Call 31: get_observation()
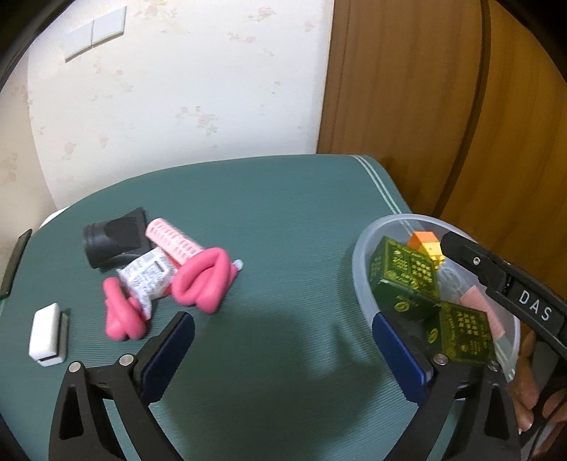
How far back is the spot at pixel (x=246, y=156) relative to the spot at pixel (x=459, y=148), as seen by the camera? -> About 33.0 centimetres further away.
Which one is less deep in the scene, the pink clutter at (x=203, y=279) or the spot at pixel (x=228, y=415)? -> Should be the spot at pixel (x=228, y=415).
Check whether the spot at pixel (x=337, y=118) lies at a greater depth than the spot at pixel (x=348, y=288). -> Yes
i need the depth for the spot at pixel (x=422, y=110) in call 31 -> It's 24.3 centimetres away.
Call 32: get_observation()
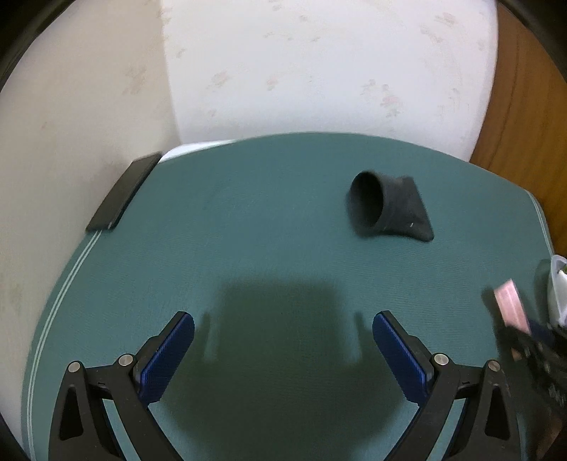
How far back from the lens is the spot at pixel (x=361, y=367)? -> I'd estimate 12.3 centimetres.
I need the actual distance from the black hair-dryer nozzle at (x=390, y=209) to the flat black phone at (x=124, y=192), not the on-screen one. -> Approximately 33.0 centimetres.
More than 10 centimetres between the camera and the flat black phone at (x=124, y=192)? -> Yes
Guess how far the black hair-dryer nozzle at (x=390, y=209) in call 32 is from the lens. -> Around 15.1 centimetres.
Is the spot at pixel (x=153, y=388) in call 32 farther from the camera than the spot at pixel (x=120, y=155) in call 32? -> No
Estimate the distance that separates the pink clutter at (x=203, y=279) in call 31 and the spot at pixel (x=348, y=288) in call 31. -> About 13.8 centimetres apart.
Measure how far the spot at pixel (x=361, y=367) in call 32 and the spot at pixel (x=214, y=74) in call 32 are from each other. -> They're about 54.1 centimetres apart.
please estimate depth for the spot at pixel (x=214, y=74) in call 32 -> It's 34.1 centimetres away.
